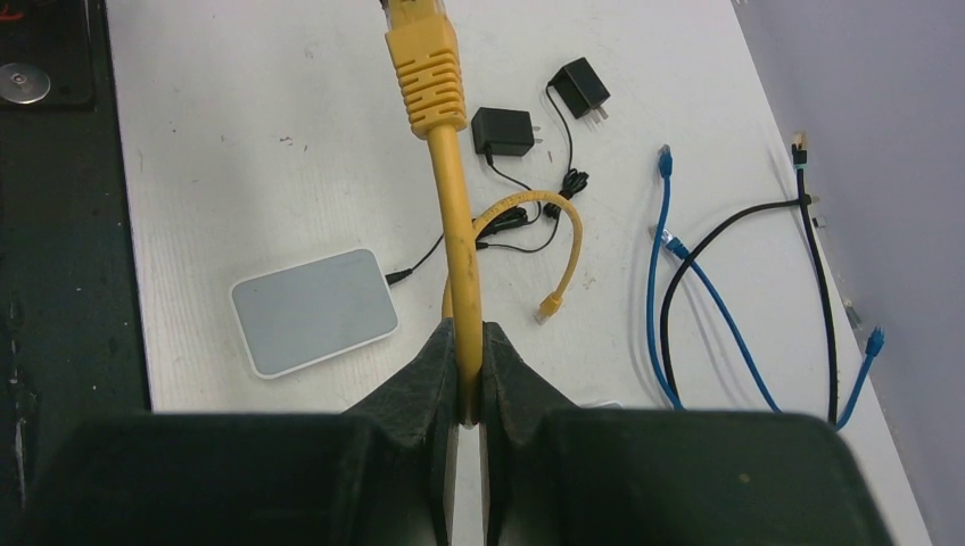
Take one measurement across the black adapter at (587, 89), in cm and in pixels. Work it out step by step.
True span ~ 4.1 cm
Edges: (568, 105), (600, 80)
Span in pixels = sqrt((600 - 568)**2 + (105 - 80)**2) = 41 px
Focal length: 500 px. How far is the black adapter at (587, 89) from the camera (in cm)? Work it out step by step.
Depth = focal length * true span / span in pixels = 500 * 4.1 / 41 = 50.0 cm
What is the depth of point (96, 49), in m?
0.348
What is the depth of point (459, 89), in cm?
9.7
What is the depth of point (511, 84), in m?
0.482
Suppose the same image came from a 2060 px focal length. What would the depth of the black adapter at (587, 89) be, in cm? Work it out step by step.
Depth = focal length * true span / span in pixels = 2060 * 4.1 / 41 = 206.0 cm
